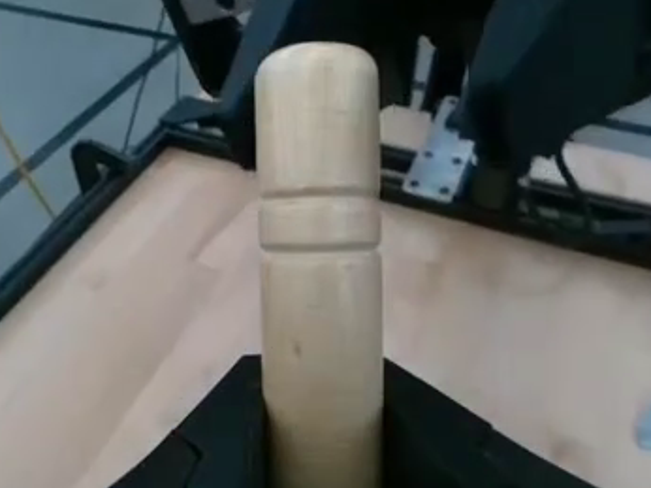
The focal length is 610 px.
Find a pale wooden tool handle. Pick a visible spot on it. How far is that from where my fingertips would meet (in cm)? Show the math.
Where the fingertips would meet: at (303, 375), depth ≈ 11.0 cm
Pale wooden tool handle: at (315, 81), depth ≈ 8.1 cm
Forward = object depth - fingertip depth = 8.1 - 11.0 = -2.9 cm
Right of the fingertips ≈ -0.1 cm
Down from the fingertips ≈ -4.4 cm
Distance = √(forward² + right² + down²) = √((-2.9)² + (-0.1)² + (-4.4)²) = 5.3 cm
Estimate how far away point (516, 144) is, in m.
0.07
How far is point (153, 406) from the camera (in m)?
0.48
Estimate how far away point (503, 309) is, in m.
0.53
